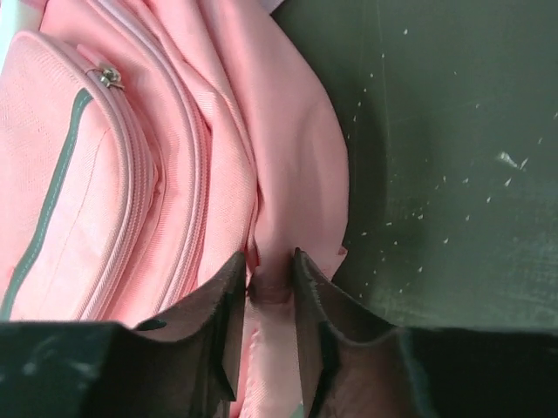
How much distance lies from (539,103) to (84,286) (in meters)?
0.240

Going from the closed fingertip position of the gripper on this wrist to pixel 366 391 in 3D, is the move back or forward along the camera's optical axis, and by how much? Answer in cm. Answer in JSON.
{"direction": "back", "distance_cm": 9.5}

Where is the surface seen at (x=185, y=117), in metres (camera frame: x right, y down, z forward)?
(-0.044, -0.044, 0.158)

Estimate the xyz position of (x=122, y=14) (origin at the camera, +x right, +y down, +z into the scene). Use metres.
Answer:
(-0.080, -0.101, 0.172)

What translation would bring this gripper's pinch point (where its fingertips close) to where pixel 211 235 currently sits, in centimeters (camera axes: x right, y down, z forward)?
(-2.6, -1.0, 0.2)

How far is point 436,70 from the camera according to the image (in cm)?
17.9

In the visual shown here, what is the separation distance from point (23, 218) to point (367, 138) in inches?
8.83

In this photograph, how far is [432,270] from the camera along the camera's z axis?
0.185 metres

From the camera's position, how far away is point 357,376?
0.174 ft

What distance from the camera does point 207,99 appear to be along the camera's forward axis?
0.499 feet

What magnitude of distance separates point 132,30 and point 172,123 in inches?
2.09

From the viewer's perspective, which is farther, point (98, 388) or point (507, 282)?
point (507, 282)

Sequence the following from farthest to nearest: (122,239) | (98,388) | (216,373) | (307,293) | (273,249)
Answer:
1. (122,239)
2. (273,249)
3. (307,293)
4. (216,373)
5. (98,388)

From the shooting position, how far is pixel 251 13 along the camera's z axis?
159 mm

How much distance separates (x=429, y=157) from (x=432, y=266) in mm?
59

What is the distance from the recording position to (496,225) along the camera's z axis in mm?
168

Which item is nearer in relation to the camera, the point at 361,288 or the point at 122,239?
the point at 122,239

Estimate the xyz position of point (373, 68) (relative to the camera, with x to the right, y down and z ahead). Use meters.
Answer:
(0.055, -0.083, 0.197)

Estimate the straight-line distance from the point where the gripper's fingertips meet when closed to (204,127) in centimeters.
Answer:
6.7

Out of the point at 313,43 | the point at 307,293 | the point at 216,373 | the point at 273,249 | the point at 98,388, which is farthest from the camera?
the point at 313,43

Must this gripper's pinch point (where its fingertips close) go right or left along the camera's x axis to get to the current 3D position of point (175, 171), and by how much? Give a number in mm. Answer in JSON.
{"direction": "left", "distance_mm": 46}

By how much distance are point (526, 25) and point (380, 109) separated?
0.074 metres

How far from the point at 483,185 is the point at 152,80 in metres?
0.173

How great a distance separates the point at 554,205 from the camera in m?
0.156

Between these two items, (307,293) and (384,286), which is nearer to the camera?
(307,293)

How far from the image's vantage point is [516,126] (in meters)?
0.162

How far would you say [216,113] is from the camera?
150mm
